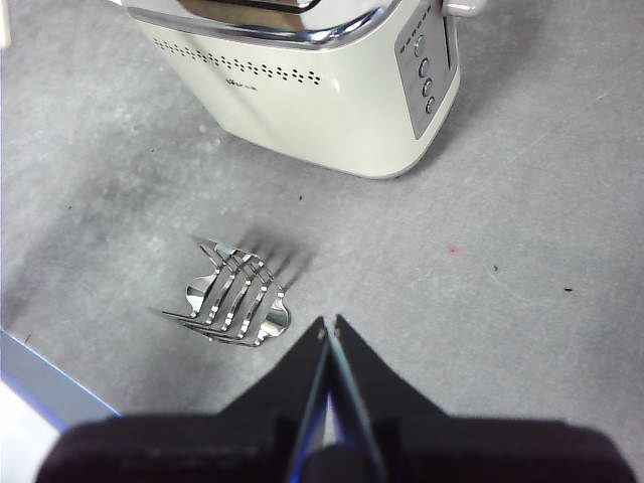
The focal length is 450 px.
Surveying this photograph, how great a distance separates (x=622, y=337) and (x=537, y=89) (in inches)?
8.98

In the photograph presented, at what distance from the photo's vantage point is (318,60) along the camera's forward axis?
0.285 m

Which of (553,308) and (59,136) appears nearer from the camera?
(553,308)

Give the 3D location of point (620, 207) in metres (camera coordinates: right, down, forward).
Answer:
(0.223, -0.025, 0.350)

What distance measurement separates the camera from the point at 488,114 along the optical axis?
16.50 inches

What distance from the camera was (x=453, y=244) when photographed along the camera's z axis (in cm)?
38.0

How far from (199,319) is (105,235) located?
0.169 metres

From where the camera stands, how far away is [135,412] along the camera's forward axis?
40.8 centimetres

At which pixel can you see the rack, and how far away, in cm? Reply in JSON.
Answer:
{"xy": [235, 298], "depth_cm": 42.4}

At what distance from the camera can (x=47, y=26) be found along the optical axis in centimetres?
73.4

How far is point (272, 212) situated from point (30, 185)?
352 mm

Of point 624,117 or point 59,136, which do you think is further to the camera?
point 59,136

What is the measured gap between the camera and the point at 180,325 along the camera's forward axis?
16.93 inches

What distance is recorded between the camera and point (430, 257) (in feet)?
1.251

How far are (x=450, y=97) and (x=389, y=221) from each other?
0.122 metres

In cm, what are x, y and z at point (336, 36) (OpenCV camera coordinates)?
(0.4, -12.1, 27.1)

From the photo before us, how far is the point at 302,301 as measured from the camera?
401 mm
